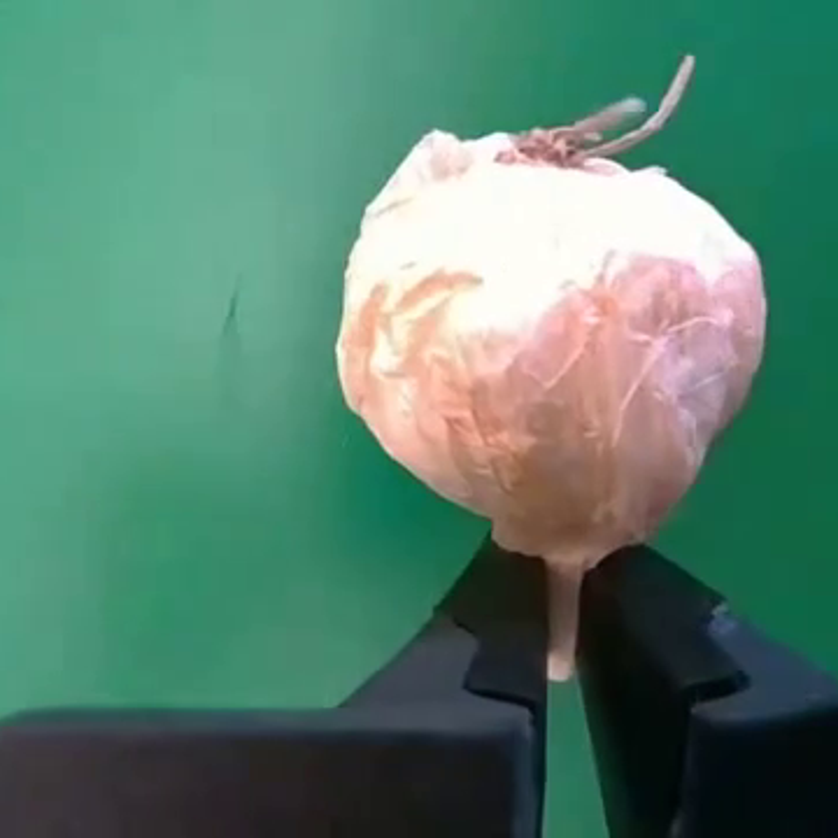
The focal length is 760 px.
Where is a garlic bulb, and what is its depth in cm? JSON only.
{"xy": [557, 306], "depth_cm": 7.8}
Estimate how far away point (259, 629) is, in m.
0.138
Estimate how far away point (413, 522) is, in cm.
13.8
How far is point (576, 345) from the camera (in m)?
0.078
